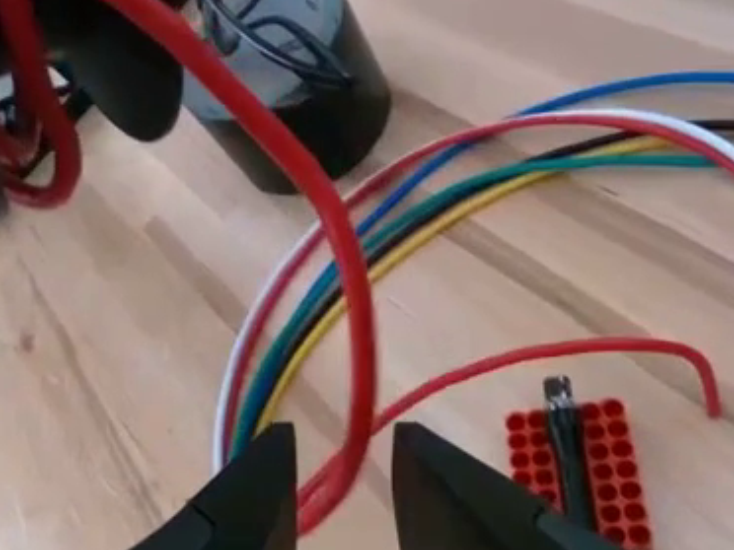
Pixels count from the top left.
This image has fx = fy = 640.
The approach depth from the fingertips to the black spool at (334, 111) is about 25.9 centimeters.
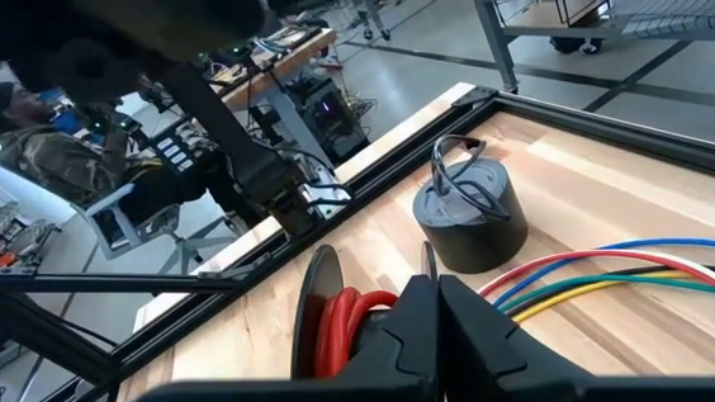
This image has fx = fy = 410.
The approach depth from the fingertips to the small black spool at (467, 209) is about 28.0 centimeters.
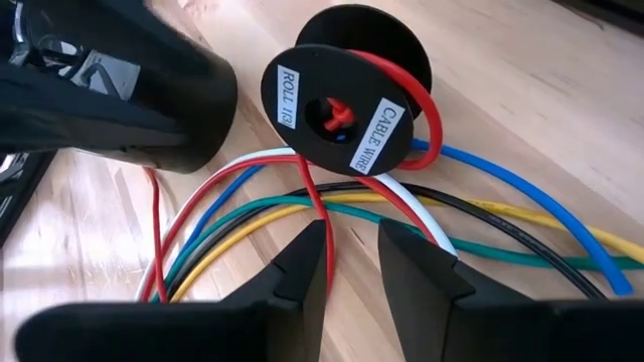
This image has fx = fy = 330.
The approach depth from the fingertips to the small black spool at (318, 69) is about 3.1 centimeters.
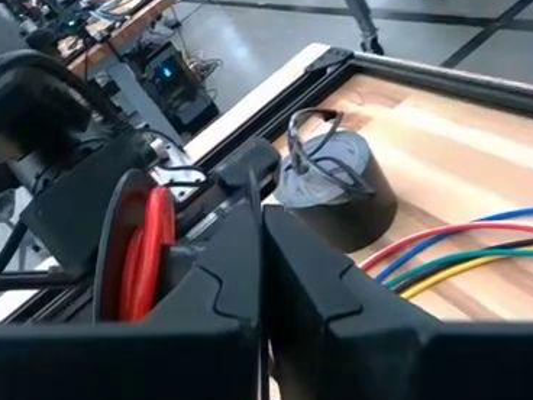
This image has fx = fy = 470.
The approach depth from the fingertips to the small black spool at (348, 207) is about 27.9 centimeters.
